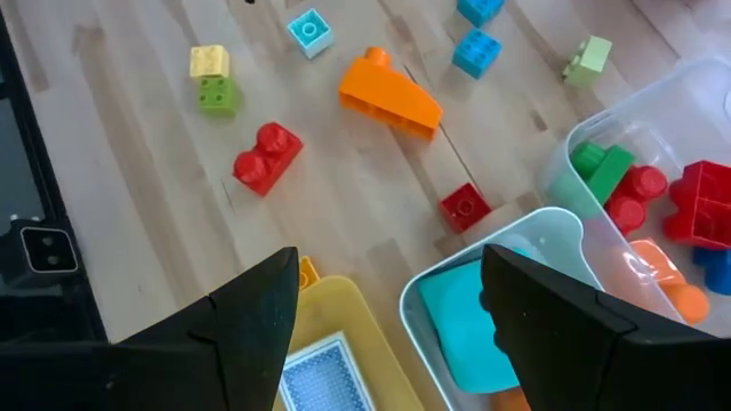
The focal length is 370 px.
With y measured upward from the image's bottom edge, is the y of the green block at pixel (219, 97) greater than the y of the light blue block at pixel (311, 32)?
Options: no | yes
no
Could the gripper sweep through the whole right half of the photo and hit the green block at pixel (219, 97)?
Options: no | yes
no
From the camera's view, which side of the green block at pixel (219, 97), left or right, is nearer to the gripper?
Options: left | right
right
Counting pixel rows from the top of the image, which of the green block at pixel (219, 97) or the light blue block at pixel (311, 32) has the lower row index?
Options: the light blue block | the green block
the light blue block
